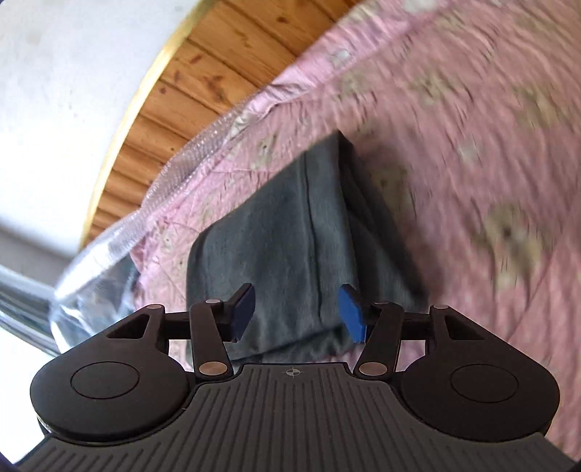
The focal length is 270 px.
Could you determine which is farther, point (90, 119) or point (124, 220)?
point (124, 220)

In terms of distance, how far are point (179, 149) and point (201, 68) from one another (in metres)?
0.200

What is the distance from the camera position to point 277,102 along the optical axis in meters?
0.435

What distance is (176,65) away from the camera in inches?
15.17

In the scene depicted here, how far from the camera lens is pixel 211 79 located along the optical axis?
0.425 meters

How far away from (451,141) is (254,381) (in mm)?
240

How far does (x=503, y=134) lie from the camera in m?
0.167

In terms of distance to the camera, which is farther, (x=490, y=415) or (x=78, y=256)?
(x=78, y=256)

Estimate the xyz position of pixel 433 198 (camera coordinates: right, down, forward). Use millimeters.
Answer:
(113, -25, 204)

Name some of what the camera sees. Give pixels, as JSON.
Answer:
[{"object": "shiny metal tube", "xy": [22, 301]}]

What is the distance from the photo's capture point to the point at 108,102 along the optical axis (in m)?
0.406

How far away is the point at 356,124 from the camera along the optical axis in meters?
0.300

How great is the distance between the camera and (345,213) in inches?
8.13

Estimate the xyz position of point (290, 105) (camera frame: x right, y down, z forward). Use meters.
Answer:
(-0.012, -0.211, 0.426)

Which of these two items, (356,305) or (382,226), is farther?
(382,226)

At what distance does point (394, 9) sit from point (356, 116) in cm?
19.6

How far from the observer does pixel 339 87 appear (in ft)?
1.151

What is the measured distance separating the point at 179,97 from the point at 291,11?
0.263 m
